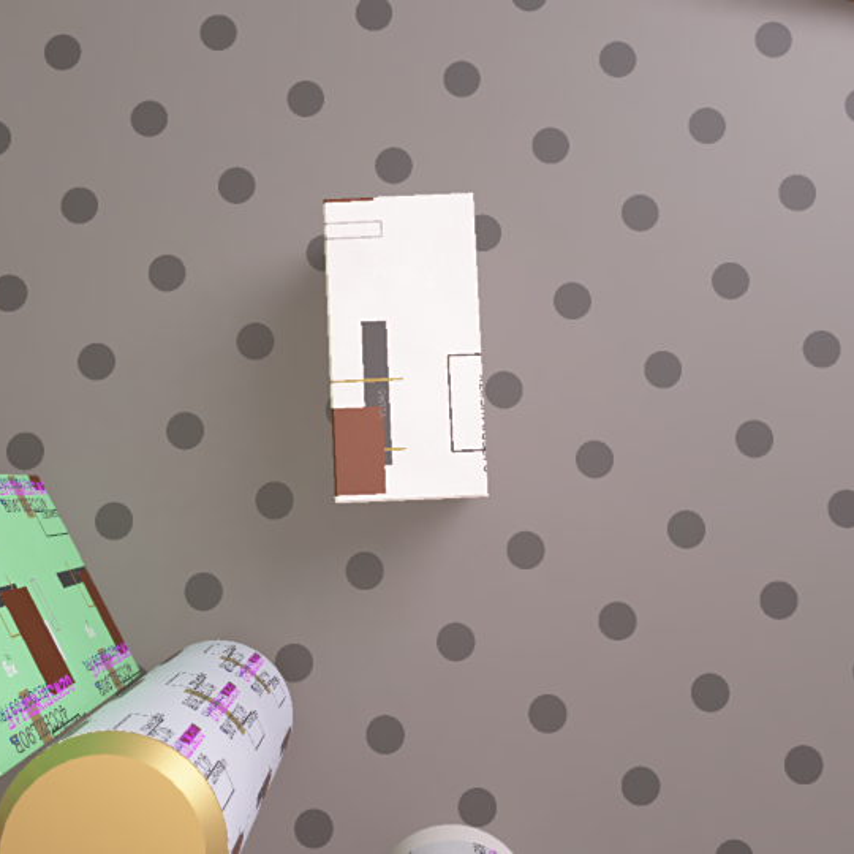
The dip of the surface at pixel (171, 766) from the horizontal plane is 45°.
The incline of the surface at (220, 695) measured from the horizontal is 90°.
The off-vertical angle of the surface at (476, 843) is 1°.
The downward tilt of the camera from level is 86°.
